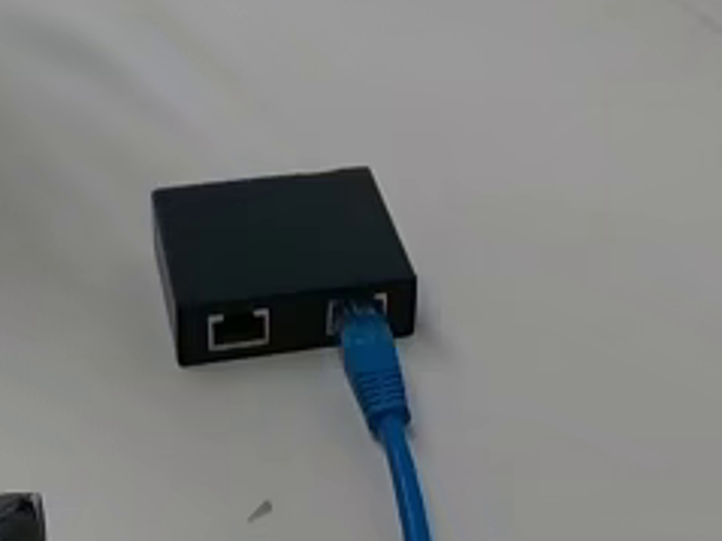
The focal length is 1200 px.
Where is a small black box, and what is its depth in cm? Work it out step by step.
Location: (261, 255)
Opposite edges: (163, 279), (403, 247)
Span in the image = sqrt((403 - 163)**2 + (279 - 247)**2) = 242 px
True span ~ 5.1 cm
Depth = focal length * true span / span in the image = 1200 * 5.1 / 242 = 25.3 cm
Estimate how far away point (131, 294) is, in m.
0.269
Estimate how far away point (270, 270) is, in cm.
24.7
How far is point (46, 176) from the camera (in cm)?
29.9
